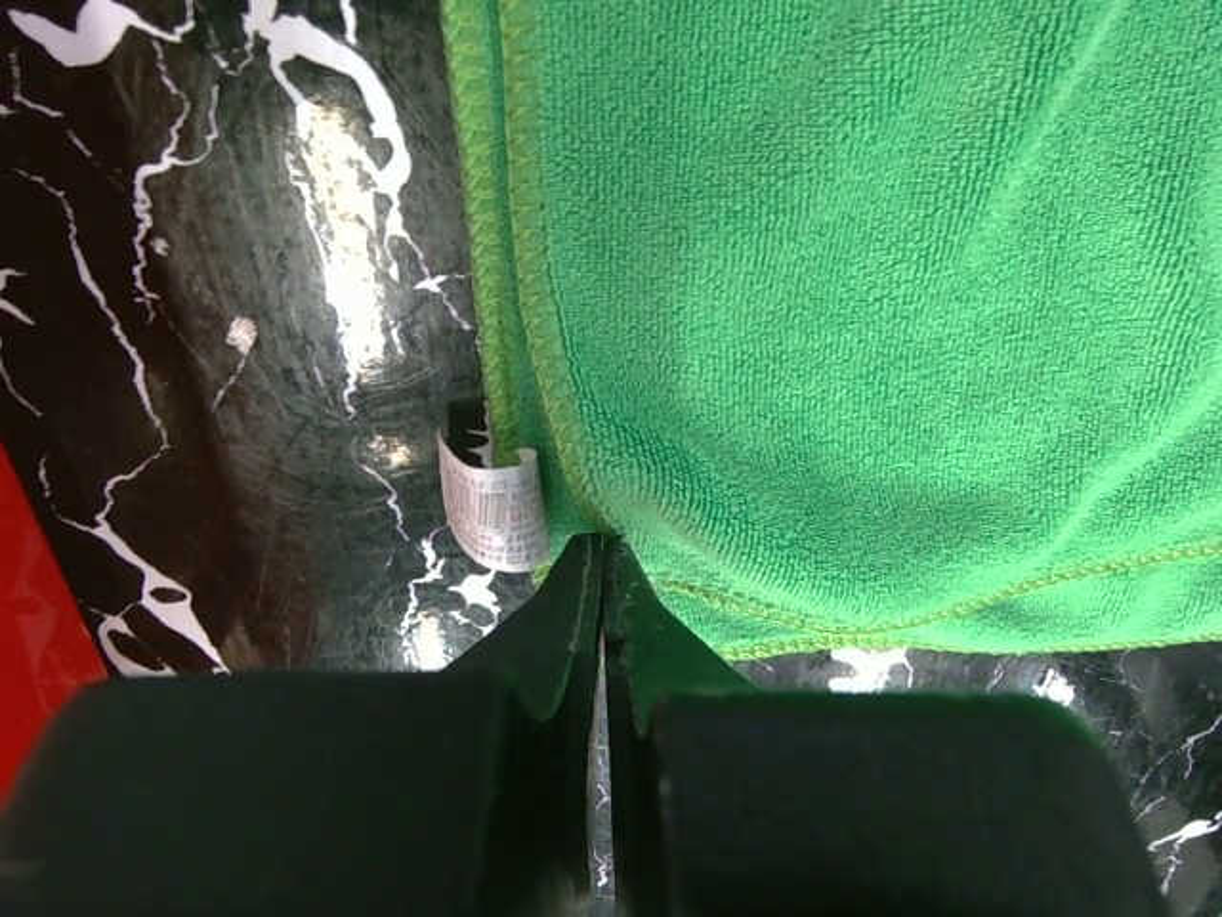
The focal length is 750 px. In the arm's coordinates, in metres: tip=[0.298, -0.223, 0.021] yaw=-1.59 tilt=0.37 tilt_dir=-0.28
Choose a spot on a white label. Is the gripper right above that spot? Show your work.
White label: at (493, 505)
Going straight down, the gripper lands at: (601, 543)
Error right in the picture ≈ -0.021 m
Error up in the picture ≈ 0.015 m
Picture right, in the arm's axes = (cos(yaw), sin(yaw)) = (cos(-1.59), sin(-1.59)) = (-0.019, -1.000)
Picture up, in the arm's axes = (-sin(yaw), cos(yaw)) = (1.000, -0.019)
Move = error right × picture right + error up × picture up = -0.021 × (-0.019, -1.000) + 0.015 × (1.000, -0.019) = (0.015, 0.021) m
Goal = tip + move = (0.298, -0.223) + (0.015, 0.021) = (0.313, -0.202) m
Distance to move = √(0.015² + 0.021²) = 0.026 m
Lined up (within 0.02 m)? 0.026 ≥ 0.02, so no
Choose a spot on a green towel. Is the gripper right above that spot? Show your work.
Green towel: at (850, 277)
Going straight down, the gripper lands at: (601, 543)
Error right in the picture ≈ 0.042 m
Error up in the picture ≈ 0.056 m
Picture right, in the arm's axes = (cos(yaw), sin(yaw)) = (cos(-1.59), sin(-1.59)) = (-0.019, -1.000)
Picture up, in the arm's axes = (-sin(yaw), cos(yaw)) = (1.000, -0.019)
Move = error right × picture right + error up × picture up = 0.042 × (-0.019, -1.000) + 0.056 × (1.000, -0.019) = (0.055, -0.043) m
Goal = tip + move = (0.298, -0.223) + (0.055, -0.043) = (0.353, -0.266) m
Distance to move = √(0.055² + (-0.043)²) = 0.070 m
Lined up (within 0.02 m)? 0.070 ≥ 0.02, so no
